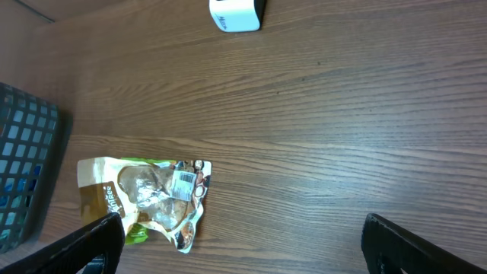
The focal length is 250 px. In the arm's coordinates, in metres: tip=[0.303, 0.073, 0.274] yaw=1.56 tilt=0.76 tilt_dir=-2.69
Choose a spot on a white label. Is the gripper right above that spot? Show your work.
White label: pixel (183, 178)
Spot straight below the gripper: (320, 204)
Gap right in the picture ~ -0.233 m
Gap up in the picture ~ 0.040 m
Picture right, in the arm's axes = (cos(yaw), sin(yaw)) = (cos(1.56), sin(1.56)) = (0.011, 1.000)
Picture up, in the arm's axes = (-sin(yaw), cos(yaw)) = (-1.000, 0.011)
Move = gap right * picture right + gap up * picture up = -0.233 * (0.011, 1.000) + 0.040 * (-1.000, 0.011) = (-0.043, -0.233) m
New position = tip + move = (0.303, 0.073) + (-0.043, -0.233) = (0.260, -0.160) m
Length of the move = sqrt((-0.043)**2 + (-0.233)**2) = 0.237 m
Lined up (within 0.02 m)? 0.237 >= 0.02, so no
